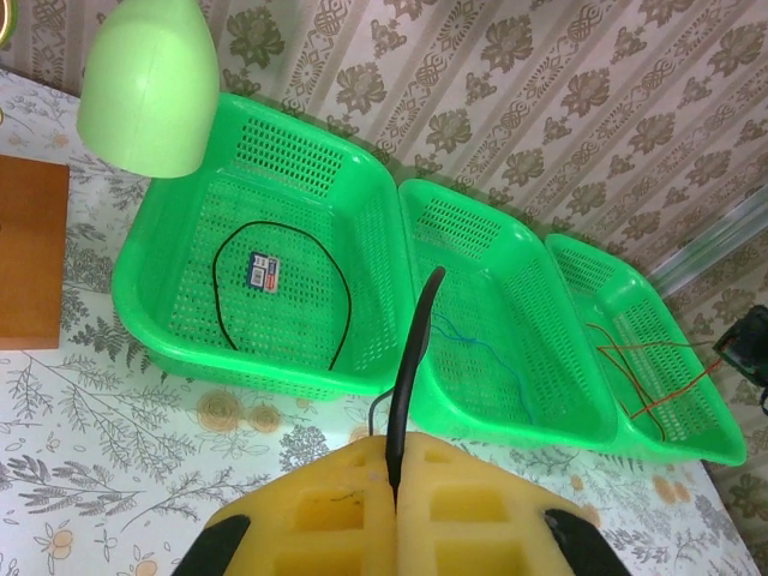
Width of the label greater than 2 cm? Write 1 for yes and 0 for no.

1

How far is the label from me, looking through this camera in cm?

52.8

